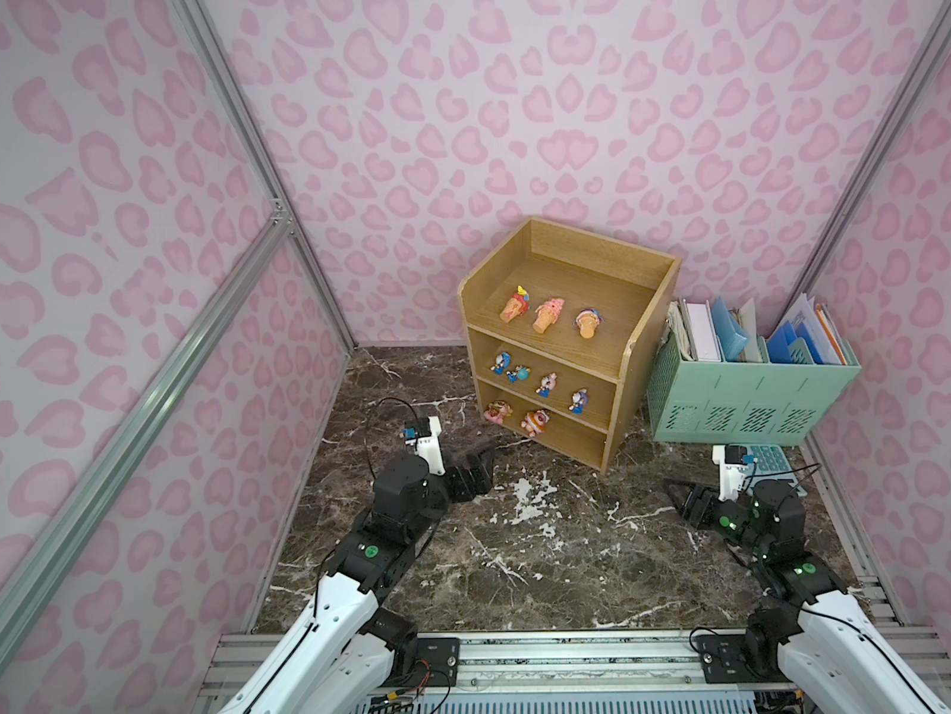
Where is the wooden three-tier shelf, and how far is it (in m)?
(561, 319), 0.808 m
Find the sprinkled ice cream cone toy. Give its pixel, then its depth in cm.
(519, 302), 81.3 cm
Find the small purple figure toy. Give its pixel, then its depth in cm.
(579, 397), 86.6 cm
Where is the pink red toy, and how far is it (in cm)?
(535, 422), 99.9 cm
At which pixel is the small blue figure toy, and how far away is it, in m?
(503, 359), 0.932 m
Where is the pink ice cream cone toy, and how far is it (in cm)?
(548, 313), 79.0 cm
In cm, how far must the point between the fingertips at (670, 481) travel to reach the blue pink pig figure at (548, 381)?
29.6
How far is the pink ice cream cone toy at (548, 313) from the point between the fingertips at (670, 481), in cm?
37.6
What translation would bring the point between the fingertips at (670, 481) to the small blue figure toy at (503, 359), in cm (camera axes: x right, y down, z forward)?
-31.4, -22.6, 12.3
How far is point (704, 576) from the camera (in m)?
0.841
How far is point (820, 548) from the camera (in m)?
0.872
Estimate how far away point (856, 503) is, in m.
0.974
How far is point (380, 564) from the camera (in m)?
0.538
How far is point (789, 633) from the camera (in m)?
0.640
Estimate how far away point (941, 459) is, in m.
0.764
